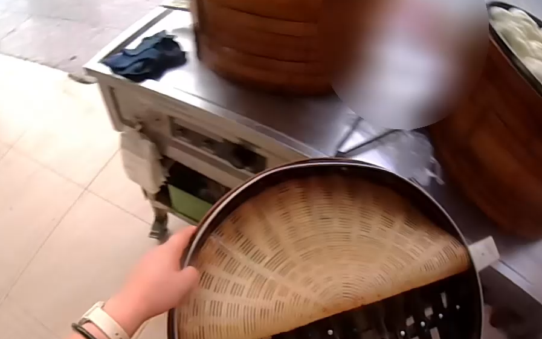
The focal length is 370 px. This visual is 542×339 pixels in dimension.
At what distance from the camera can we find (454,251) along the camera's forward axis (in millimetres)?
450

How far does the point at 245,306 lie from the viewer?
1.332ft

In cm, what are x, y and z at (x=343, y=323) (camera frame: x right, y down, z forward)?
(9.9, 19.2, 44.3)

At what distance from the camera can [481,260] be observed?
504 millimetres

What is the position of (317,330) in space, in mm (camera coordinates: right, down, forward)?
(64, 200, 437)

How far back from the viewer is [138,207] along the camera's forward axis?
1.451 metres

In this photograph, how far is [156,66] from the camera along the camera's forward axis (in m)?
0.744

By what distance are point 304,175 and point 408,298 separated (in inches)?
8.74

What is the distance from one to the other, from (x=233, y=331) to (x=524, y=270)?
22.80 inches

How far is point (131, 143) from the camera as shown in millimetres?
875

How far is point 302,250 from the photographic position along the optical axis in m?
0.467

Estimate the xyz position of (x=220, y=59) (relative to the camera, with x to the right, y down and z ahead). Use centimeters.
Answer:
(-9.7, -23.3, 75.3)

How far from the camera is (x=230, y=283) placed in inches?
16.80

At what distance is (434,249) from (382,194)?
0.107 m

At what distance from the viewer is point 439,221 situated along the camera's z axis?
48.5cm
